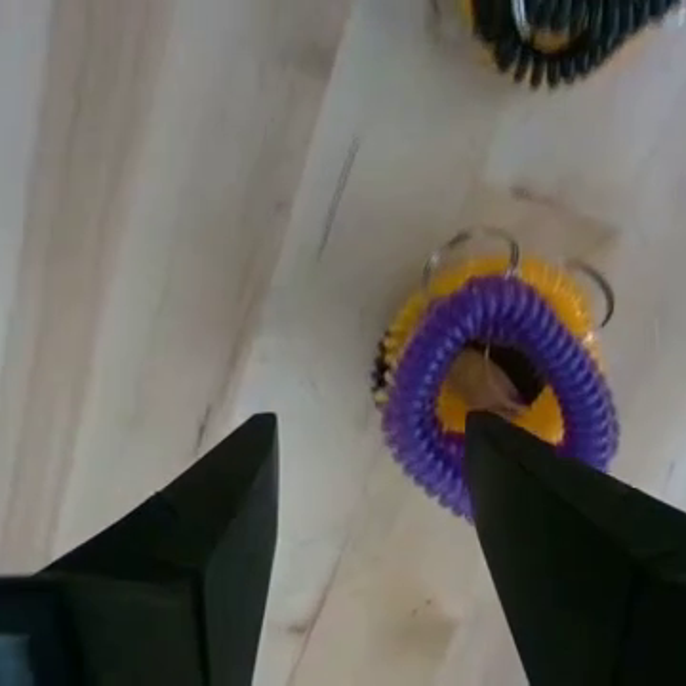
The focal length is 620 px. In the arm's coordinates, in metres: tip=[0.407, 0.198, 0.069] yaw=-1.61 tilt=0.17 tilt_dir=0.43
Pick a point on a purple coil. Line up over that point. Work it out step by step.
Purple coil: at (500, 389)
Spot straight below the gripper: (381, 357)
Gap right in the picture ≈ 0.027 m
Gap up in the picture ≈ 0.000 m
Picture right, in the arm's axes = (cos(yaw), sin(yaw)) = (cos(-1.61), sin(-1.61)) = (-0.039, -0.999)
Picture up, in the arm's axes = (-sin(yaw), cos(yaw)) = (0.999, -0.039)
Move = gap right * picture right + gap up * picture up = 0.027 * (-0.039, -0.999) + 0.000 * (0.999, -0.039) = (-0.001, -0.027) m
New position = tip + move = (0.407, 0.198) + (-0.001, -0.027) = (0.406, 0.171) m
Distance to move = sqrt((-0.001)^2 + (-0.027)^2) = 0.027 m
Lined up to begin with (within 0.02 m)? 0.027 >= 0.02, so no
